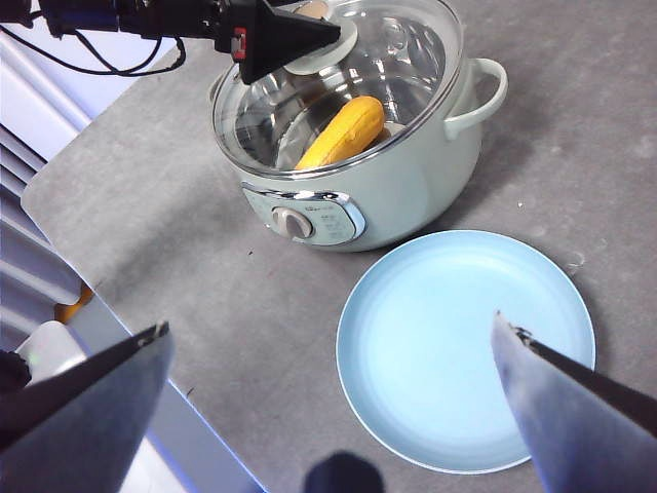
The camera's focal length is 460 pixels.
Only counting the approach direction, the corn at <343, 131> is forward of the fingertip plane by thirty-five centimetres.
Ignoring sideways offset, the steamer at <396, 185> is ahead of the fingertips along the approach axis by twenty-six centimetres.
In this image, the steamer at <396, 185> sits on the gripper's right.
